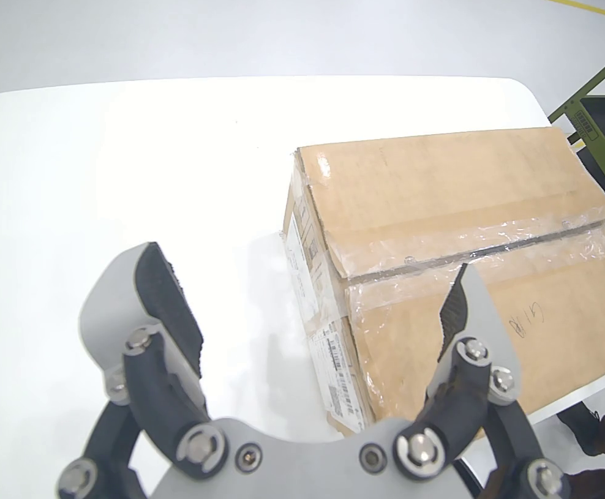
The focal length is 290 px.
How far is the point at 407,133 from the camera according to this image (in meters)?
0.483

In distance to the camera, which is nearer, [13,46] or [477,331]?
[477,331]

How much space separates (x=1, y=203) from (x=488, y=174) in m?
0.545

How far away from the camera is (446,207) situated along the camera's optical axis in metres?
0.234

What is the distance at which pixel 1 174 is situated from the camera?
1.178 feet

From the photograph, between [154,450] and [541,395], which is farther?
[154,450]

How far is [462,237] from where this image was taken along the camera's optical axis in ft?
0.725

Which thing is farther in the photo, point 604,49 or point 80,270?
point 604,49

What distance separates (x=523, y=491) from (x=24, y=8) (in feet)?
6.945

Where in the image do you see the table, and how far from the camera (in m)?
(87, 171), 0.378 m

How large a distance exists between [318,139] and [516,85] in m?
0.482

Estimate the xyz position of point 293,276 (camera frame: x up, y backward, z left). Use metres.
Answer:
(-0.032, -0.349, 0.010)

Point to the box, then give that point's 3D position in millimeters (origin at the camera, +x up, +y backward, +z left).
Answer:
(454, 213), at (29, -231, -123)

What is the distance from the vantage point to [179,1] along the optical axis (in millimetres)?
1384

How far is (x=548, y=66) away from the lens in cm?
176.4

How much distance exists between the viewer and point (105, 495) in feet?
0.205

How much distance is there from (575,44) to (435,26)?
1332 millimetres

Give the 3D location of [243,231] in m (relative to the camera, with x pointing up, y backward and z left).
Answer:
(0.023, -0.382, 0.076)

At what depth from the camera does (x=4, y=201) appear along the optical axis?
1.142 feet
